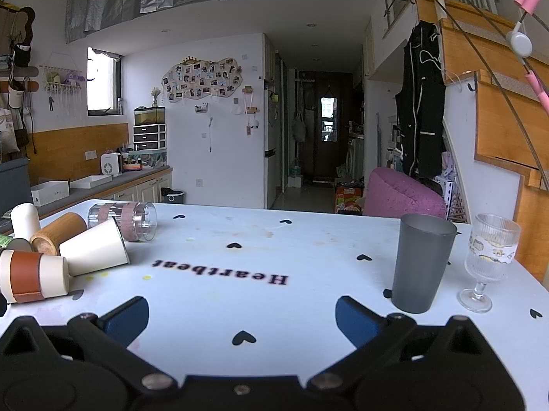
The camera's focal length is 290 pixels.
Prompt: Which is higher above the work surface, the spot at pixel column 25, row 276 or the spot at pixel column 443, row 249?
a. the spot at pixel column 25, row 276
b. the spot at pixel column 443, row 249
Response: b

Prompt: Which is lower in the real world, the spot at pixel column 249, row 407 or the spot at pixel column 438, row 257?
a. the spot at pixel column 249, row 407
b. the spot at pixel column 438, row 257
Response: b

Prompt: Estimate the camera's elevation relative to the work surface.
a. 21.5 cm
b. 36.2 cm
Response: a

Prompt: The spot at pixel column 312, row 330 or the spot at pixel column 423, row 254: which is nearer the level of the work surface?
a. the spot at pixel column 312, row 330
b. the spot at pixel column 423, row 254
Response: a

